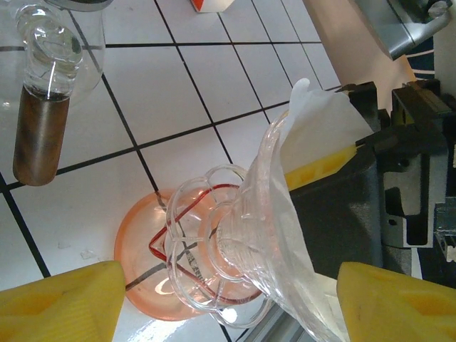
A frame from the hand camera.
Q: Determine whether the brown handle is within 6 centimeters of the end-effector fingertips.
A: no
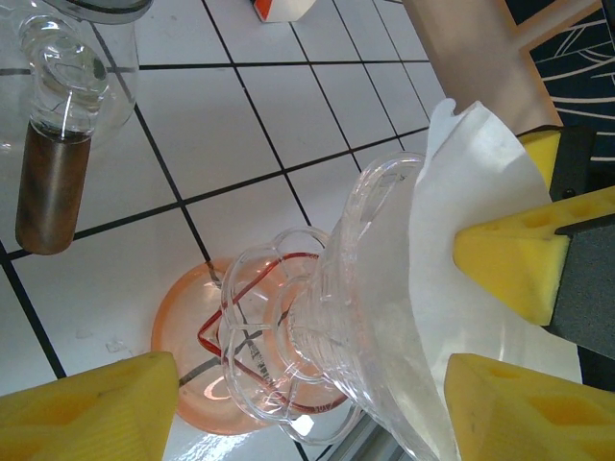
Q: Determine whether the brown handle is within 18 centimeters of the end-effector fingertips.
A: yes
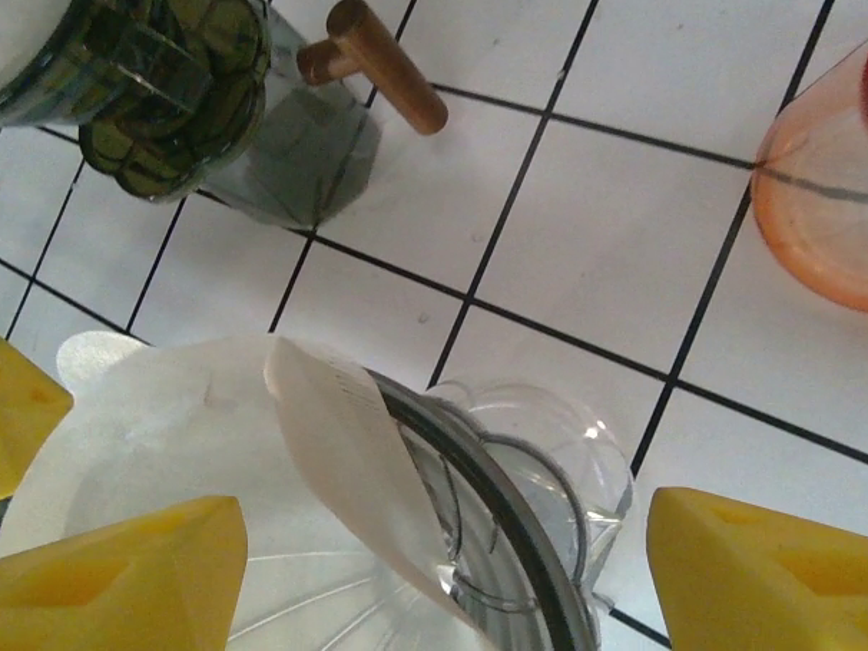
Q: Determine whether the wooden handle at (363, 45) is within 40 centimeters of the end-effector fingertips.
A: yes
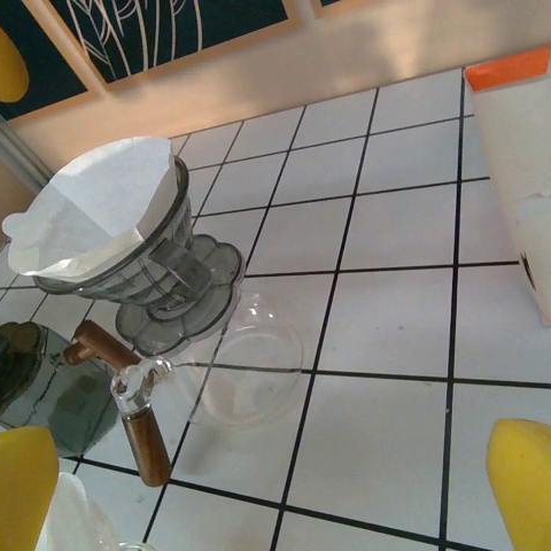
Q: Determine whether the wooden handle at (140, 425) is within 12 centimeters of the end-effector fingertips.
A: no
